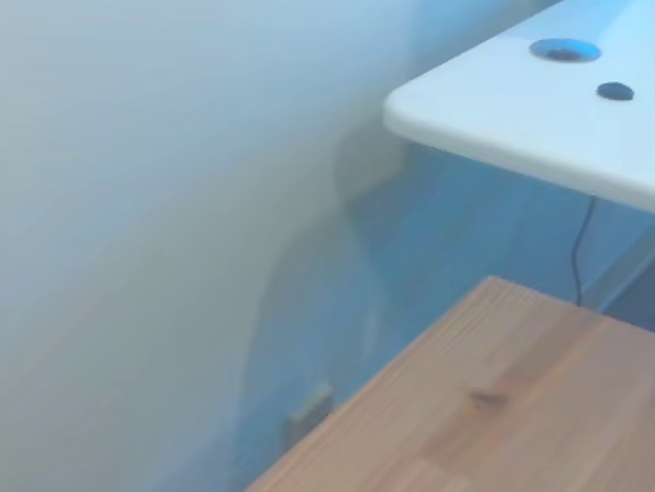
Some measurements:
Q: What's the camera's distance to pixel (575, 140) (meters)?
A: 0.783 m
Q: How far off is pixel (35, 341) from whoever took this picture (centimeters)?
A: 69.3 cm
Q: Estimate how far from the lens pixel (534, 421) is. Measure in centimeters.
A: 54.6 cm
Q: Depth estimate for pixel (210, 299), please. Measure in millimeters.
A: 840 mm
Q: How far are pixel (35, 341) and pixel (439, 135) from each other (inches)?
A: 13.5 in
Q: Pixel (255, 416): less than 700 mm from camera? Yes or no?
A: No
